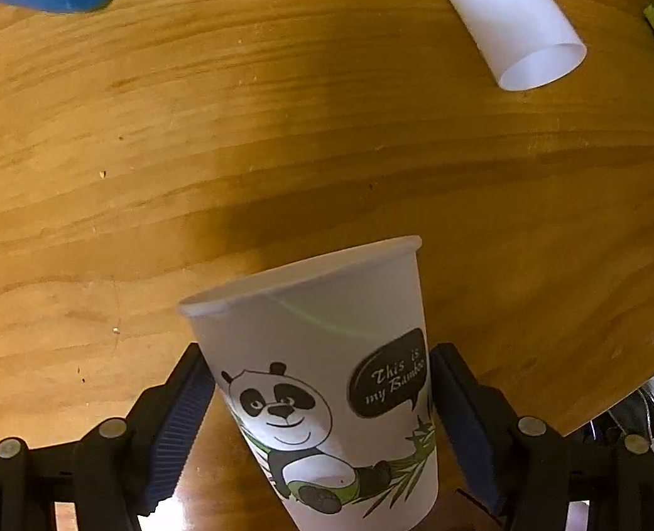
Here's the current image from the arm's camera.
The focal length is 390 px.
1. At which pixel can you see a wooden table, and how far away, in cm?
x=127, y=183, 16.3 cm
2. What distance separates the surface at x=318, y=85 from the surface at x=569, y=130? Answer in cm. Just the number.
16.8
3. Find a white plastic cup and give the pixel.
x=507, y=11
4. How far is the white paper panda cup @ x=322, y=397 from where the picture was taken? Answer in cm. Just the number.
8.2
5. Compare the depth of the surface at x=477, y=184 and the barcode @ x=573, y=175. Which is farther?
not in this picture
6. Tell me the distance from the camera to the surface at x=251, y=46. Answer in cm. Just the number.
17.9
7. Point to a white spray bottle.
not in view
